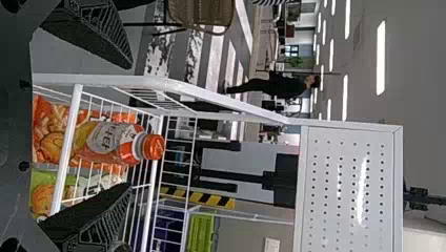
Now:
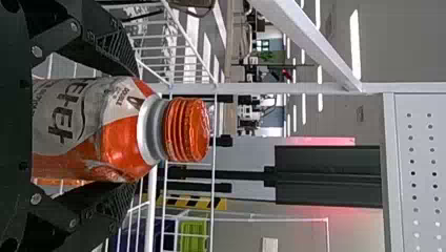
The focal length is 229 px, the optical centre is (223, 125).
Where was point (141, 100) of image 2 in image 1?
[135, 134]
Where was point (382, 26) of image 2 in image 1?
[408, 39]
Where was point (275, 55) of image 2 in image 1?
[303, 61]
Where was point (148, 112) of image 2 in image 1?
[137, 139]
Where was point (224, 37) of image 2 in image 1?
[250, 43]
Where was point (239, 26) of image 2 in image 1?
[266, 33]
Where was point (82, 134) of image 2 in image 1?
[113, 147]
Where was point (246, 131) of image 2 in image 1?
[268, 136]
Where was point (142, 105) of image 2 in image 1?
[135, 137]
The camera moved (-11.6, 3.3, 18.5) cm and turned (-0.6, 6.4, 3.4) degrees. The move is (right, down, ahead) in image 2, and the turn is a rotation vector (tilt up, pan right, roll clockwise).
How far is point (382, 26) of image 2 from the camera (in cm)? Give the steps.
Same point in image 1: (408, 39)
Lens distortion: small
Corrected for the turn = (408, 39) rotated by (0.6, -6.4, -3.4) degrees = (365, 34)
Shift in x = 365 - 382 = -17 px
Pixels from centre = 365 - 223 = 142 px
Depth = (focal length * move right - pixels from centre * move ahead) / shift = (229 * (-11.6) - 142 * 18.5) / (-17) = (-2656.4 - 2627) / (-17) = -5283.4 / (-17) = 310.8 cm
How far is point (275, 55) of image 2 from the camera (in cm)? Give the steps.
Same point in image 1: (303, 61)
Lens distortion: small
Corrected for the turn = (303, 61) rotated by (0.6, -6.4, -3.4) degrees = (272, 57)
Shift in x = 272 - 275 = -3 px, too small to triangulate
Depth: about 939.9 cm
